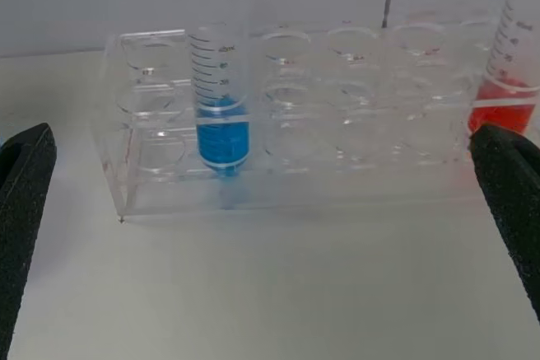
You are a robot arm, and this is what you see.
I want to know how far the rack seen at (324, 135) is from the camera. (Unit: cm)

Roughly 32.5 cm from the viewpoint.

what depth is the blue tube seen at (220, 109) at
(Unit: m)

It's roughly 0.262 m from the lens.

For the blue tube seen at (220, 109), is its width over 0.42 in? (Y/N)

Y

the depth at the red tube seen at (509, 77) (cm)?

Around 25.6 cm.

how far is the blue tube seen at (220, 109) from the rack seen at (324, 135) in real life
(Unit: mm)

I get 91 mm.

